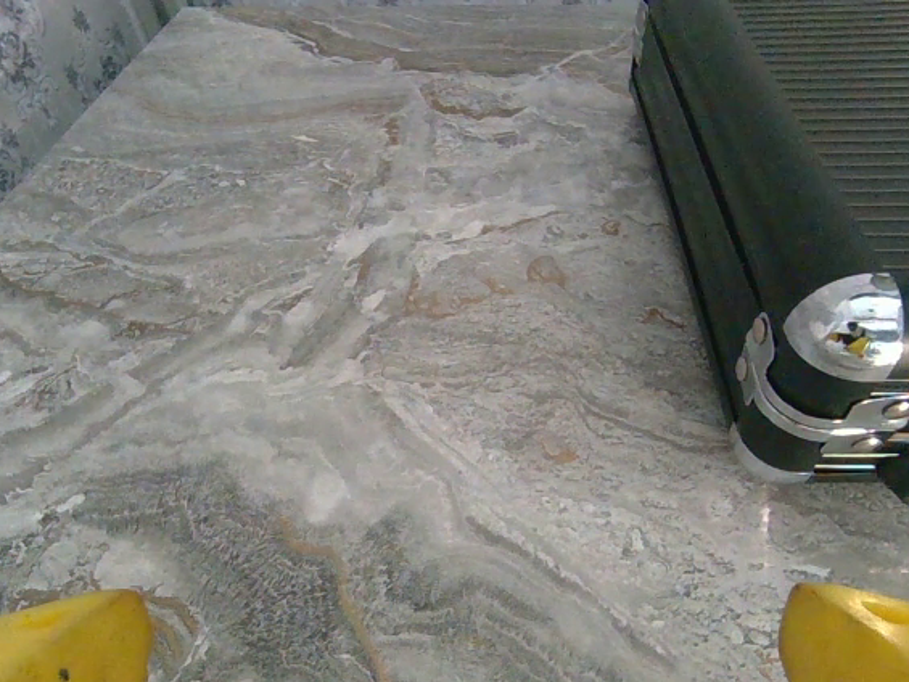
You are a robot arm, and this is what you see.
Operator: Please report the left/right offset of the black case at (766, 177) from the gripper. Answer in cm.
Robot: My estimate is 7.2cm right.
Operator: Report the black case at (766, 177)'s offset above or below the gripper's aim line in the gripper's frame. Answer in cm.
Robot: You'd move 5.2cm up.
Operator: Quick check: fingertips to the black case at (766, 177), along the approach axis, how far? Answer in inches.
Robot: About 3.5in along the axis.
